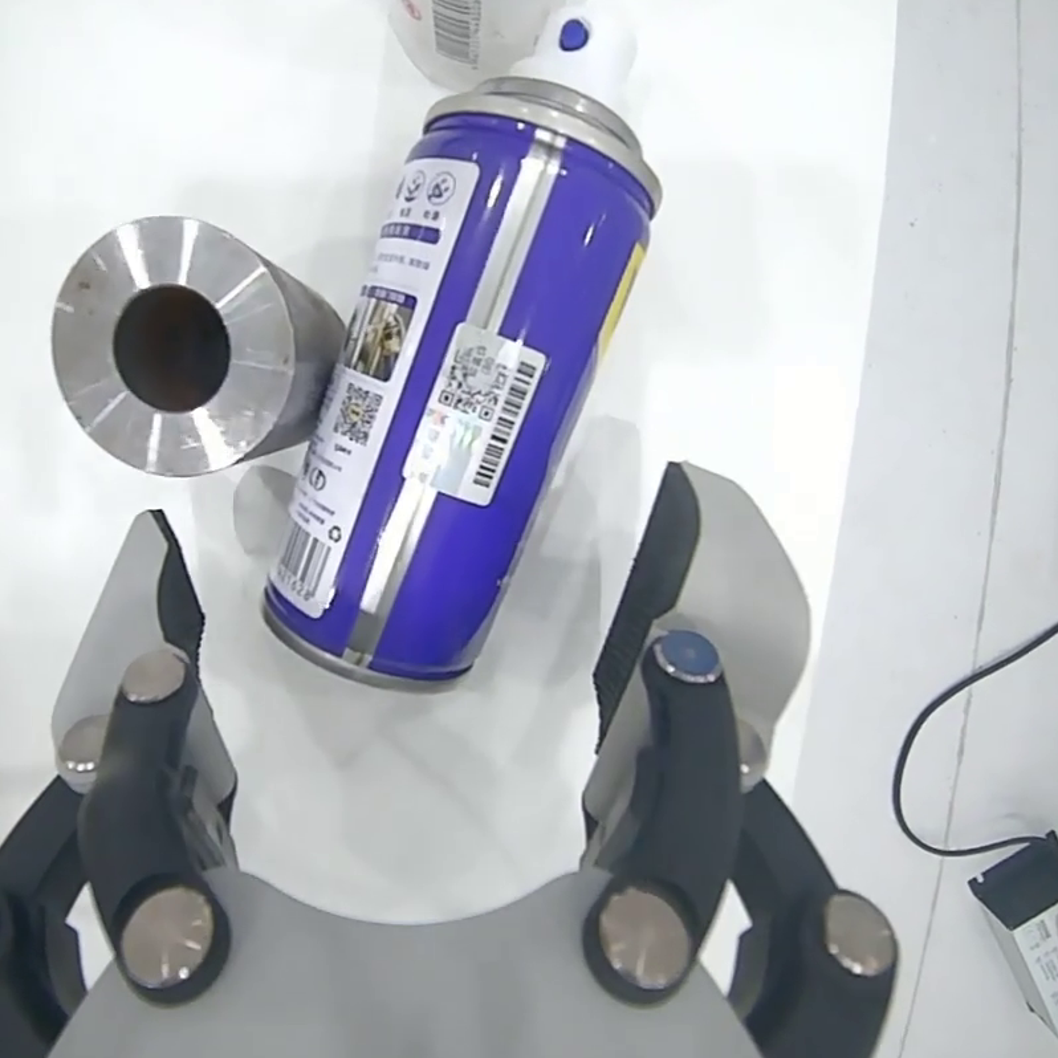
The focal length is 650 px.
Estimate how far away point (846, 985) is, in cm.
6.4
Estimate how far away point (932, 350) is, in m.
0.675
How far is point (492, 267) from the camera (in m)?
0.097
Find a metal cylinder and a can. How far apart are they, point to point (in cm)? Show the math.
Metal cylinder: at (228, 324), depth ≈ 9.4 cm
Can: at (524, 202), depth ≈ 9.5 cm
Gap across the image ≈ 4.7 cm
Depth gap = 9.5 - 9.4 = 0.1 cm
Straight-line distance = √(gap across the image² + depth gap²) = √(4.7² + 0.1²) = 4.7 cm
